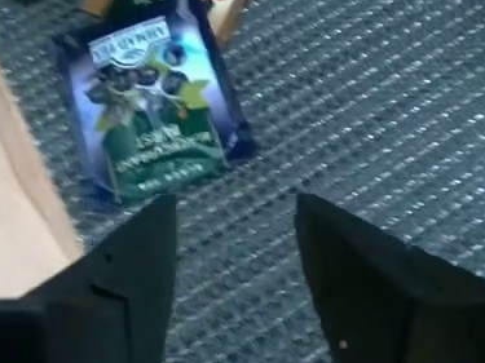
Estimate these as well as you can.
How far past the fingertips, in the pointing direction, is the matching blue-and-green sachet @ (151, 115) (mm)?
Approx. 60 millimeters
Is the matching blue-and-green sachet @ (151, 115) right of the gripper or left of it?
Left
